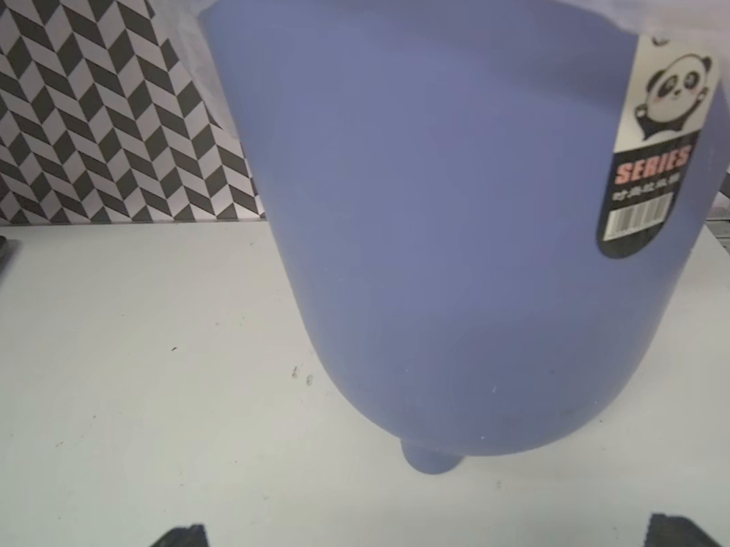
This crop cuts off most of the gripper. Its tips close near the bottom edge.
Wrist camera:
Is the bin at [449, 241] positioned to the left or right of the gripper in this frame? right
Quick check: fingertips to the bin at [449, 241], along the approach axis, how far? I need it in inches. 1.9
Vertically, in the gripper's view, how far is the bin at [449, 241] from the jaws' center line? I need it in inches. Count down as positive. -1.7
